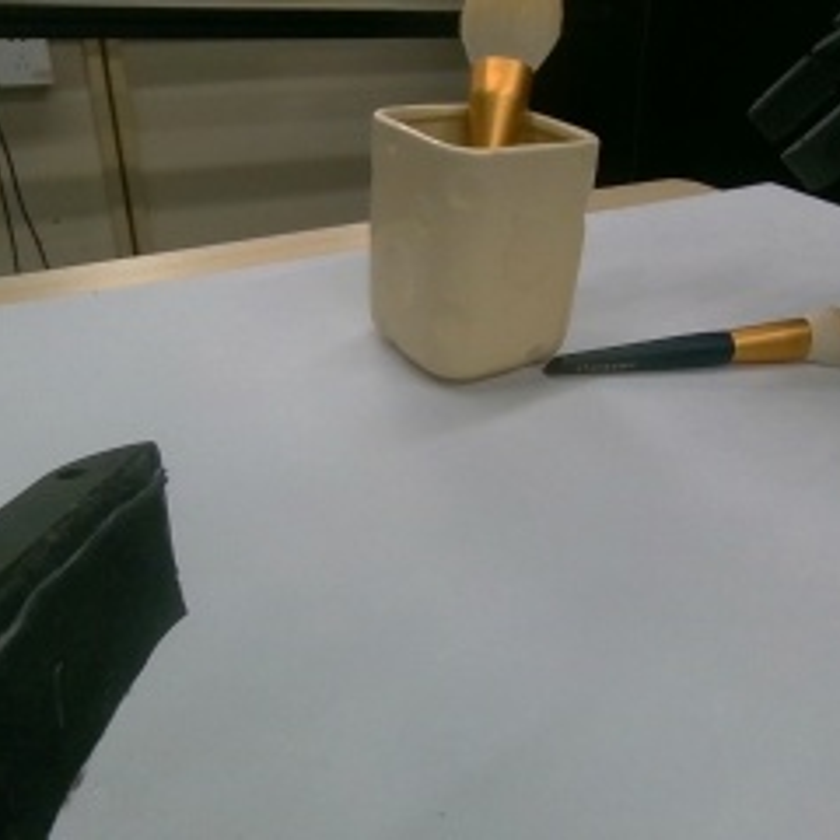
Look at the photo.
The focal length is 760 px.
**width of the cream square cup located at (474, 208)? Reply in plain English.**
About 9.6 centimetres across.

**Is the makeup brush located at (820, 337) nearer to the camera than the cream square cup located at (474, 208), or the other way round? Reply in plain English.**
The cream square cup is closer to the camera.

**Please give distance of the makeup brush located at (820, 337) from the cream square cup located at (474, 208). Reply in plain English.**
~20.6 centimetres

